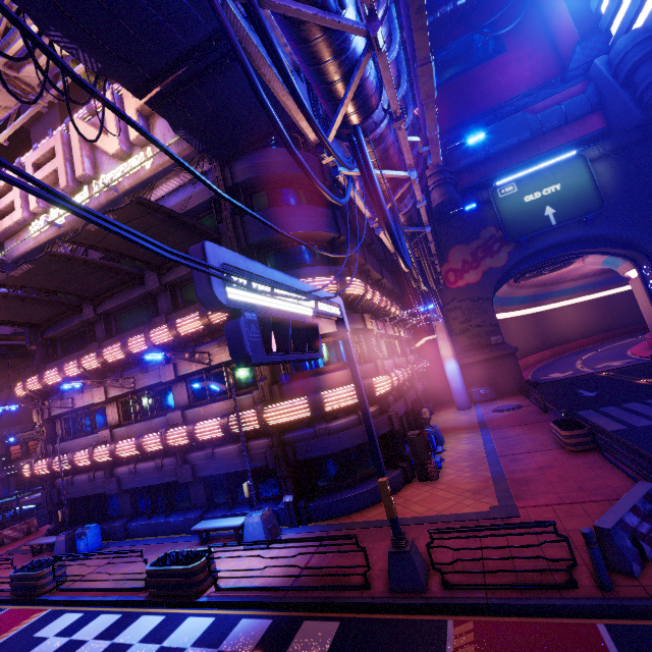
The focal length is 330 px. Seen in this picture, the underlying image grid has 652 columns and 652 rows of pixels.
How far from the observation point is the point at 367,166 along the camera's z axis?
7.96 m

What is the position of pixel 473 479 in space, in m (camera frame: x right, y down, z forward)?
(5.79, 6.03, 12.83)

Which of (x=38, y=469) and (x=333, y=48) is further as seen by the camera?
(x=38, y=469)

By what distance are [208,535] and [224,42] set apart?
17.4m

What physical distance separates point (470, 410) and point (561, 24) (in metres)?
43.6

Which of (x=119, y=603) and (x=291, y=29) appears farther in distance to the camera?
(x=119, y=603)

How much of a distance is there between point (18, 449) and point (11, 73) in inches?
2225

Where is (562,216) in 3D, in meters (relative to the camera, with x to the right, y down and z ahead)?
(20.30, -9.39, 27.94)

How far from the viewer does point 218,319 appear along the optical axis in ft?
45.9

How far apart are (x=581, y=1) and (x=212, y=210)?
4611 cm

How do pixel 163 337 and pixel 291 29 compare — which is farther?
pixel 163 337

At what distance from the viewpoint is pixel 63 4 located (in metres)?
8.12

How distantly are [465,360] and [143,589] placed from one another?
27617 millimetres

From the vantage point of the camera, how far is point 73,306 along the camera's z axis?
59.4 feet

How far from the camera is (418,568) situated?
7.59 meters

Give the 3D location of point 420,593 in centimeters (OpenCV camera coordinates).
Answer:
(214, 606, 739)

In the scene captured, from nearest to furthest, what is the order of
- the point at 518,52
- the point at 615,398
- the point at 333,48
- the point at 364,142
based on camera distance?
1. the point at 333,48
2. the point at 364,142
3. the point at 615,398
4. the point at 518,52

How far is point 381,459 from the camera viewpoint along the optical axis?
326 inches

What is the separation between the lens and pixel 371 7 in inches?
208

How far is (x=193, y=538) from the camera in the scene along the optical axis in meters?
14.0

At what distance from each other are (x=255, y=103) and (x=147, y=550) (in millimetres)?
18742

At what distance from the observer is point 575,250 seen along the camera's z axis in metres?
30.1

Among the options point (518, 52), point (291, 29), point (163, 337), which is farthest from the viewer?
point (518, 52)
